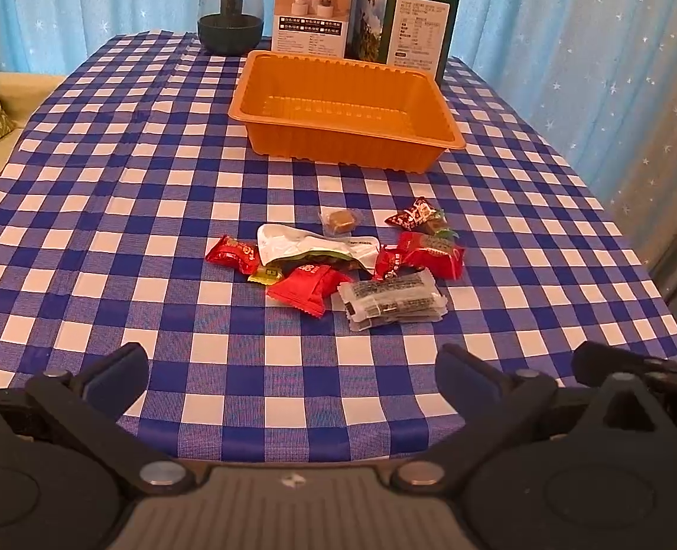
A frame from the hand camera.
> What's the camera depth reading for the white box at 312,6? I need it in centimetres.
Its depth is about 66.0 cm.
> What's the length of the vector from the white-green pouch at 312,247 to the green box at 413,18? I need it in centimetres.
Roughly 47.5 cm in a straight line.
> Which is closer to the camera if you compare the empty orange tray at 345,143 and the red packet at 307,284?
the red packet
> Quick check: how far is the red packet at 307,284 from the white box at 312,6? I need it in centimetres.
approx 55.9 cm
